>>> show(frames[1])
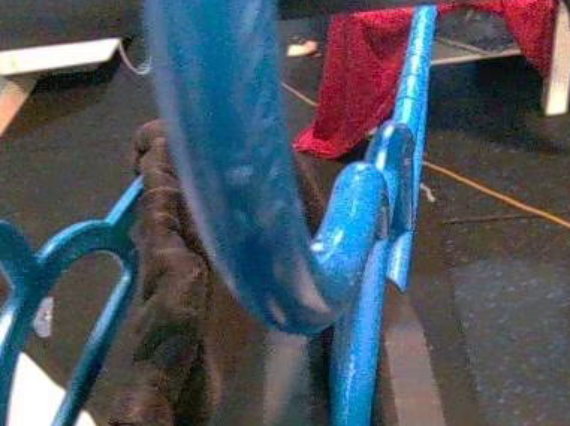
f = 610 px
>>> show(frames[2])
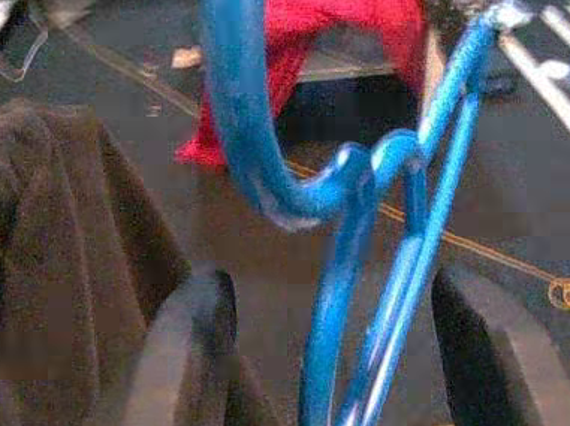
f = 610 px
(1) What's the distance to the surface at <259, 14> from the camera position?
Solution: 7.3 cm.
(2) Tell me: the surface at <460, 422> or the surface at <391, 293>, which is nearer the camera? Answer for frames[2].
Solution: The surface at <460, 422>.
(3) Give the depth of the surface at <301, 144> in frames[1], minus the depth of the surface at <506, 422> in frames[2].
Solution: 137.6 cm.
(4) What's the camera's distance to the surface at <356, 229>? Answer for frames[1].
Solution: 6.2 cm.
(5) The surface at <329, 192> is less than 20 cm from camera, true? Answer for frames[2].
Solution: Yes.
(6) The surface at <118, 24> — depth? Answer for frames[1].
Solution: 9.1 cm.
